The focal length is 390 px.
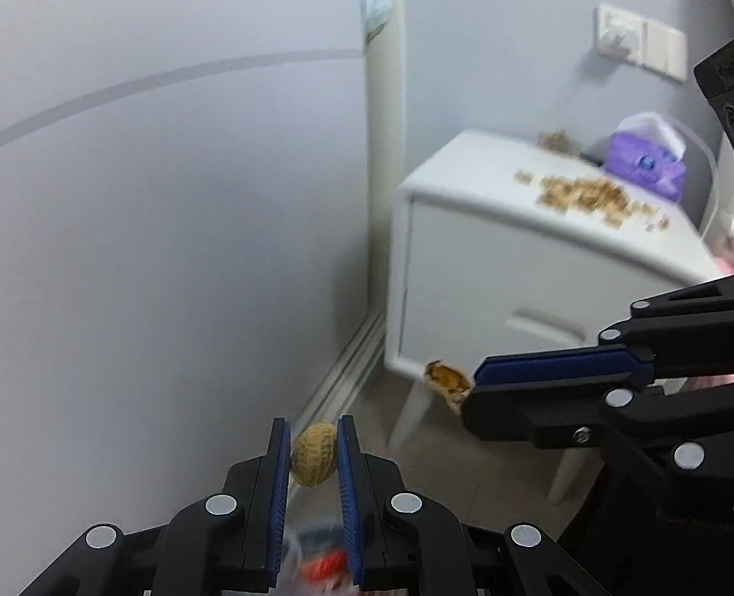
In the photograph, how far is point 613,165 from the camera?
1.638ft

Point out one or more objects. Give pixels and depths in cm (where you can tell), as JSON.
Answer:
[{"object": "pale wardrobe door", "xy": [60, 235], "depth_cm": 20.1}, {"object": "purple tissue pack", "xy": [643, 163]}, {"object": "wall socket", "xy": [638, 39]}, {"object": "white nightstand", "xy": [476, 274], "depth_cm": 42.4}, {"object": "whole tan peanut", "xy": [314, 454], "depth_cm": 11.9}]

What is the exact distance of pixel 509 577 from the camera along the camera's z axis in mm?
57

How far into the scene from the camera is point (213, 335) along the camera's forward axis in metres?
0.393

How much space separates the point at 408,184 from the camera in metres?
0.401

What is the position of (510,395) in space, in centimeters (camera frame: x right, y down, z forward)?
(4.3, 2.7, 10.7)

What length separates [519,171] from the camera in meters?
0.460

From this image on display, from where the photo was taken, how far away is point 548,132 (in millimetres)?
597

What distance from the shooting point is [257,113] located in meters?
0.363

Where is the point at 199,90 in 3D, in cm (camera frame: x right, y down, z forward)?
(-13.7, -18.4, 28.1)

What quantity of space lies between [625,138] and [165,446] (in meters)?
0.751

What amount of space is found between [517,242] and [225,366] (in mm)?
349

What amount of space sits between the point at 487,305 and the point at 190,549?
0.424 meters

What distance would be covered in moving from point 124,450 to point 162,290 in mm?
159

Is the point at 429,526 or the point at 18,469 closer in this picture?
the point at 429,526

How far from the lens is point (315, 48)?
42.4cm

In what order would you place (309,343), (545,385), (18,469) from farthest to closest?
(309,343)
(18,469)
(545,385)
